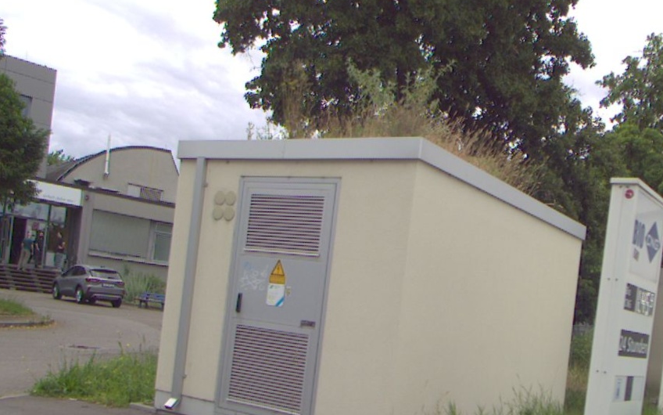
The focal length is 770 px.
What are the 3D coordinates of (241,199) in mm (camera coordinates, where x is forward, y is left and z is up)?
(8104, 906, 62)

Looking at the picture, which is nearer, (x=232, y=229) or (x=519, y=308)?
(x=232, y=229)

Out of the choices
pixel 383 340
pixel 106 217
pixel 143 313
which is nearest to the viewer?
pixel 383 340

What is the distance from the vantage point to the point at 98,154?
51.4 m

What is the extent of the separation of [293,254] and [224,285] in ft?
3.12

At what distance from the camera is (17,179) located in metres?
21.4

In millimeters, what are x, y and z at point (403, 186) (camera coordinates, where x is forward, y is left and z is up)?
(7008, -650, 177)

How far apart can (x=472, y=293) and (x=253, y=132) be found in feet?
9.51

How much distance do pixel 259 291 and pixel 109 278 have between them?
2779 centimetres

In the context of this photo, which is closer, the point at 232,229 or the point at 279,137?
the point at 232,229

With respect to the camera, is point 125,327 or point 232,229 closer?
point 232,229

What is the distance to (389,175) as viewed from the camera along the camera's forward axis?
7.12 meters

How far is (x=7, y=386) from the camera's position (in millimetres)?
10252

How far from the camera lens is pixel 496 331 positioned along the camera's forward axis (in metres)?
8.47

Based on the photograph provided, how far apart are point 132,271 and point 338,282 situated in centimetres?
3562

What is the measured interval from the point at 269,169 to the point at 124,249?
3657 cm

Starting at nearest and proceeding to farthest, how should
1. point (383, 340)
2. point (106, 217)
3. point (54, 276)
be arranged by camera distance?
point (383, 340) → point (54, 276) → point (106, 217)

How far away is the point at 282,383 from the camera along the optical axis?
7.44m

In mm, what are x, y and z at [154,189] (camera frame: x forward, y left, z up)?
(53531, 11674, 994)

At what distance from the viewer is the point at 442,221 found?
734 cm

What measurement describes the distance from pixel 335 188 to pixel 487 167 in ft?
6.27

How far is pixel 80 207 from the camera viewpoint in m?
41.5

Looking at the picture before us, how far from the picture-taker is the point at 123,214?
42876 millimetres
